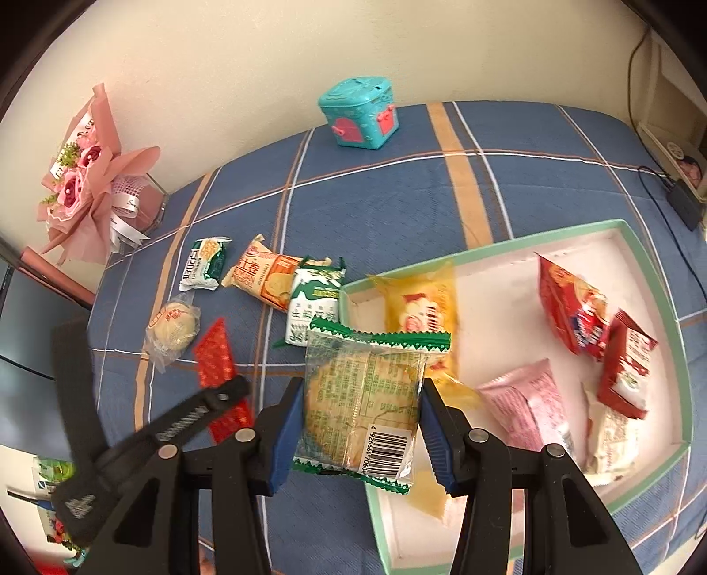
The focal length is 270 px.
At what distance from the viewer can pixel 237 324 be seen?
0.268m

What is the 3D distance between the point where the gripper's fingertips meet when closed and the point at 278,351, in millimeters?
136

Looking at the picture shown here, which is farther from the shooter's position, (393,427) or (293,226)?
(293,226)

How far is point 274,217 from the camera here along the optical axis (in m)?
0.308

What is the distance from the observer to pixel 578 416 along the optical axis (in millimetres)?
145

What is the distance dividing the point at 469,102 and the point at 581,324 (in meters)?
0.389

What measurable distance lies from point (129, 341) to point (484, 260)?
509 mm

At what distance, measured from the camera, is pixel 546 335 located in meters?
0.177

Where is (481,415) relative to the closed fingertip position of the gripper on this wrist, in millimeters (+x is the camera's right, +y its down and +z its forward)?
(85, 37, 37)

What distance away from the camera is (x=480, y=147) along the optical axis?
0.855ft

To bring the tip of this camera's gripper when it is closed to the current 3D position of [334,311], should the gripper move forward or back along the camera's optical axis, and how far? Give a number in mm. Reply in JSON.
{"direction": "forward", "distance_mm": 83}

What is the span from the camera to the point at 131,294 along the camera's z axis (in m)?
0.379

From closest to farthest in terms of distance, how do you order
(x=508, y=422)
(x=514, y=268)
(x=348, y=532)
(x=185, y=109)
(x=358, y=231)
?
(x=508, y=422)
(x=348, y=532)
(x=514, y=268)
(x=358, y=231)
(x=185, y=109)

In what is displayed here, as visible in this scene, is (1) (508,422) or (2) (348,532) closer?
(1) (508,422)

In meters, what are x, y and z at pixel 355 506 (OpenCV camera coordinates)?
(-0.002, 0.152, 0.171)

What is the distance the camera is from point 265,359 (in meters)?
0.243

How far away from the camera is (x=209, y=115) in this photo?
357mm

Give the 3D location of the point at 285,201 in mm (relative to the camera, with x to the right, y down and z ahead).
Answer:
(-91, -137, 313)

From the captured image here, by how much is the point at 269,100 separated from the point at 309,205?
269mm

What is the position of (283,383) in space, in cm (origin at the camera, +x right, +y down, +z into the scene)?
(-6.6, 6.5, 22.9)

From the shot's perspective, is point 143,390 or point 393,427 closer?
point 393,427

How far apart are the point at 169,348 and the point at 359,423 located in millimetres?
250

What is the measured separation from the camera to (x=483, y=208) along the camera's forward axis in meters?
0.232

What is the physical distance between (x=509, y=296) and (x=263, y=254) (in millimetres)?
221

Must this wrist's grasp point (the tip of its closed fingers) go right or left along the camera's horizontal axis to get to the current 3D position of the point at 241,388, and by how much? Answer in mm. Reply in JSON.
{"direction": "left", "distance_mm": 86}

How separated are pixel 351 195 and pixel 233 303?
0.178m

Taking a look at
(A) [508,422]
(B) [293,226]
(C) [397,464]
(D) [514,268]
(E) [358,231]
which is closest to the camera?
(C) [397,464]
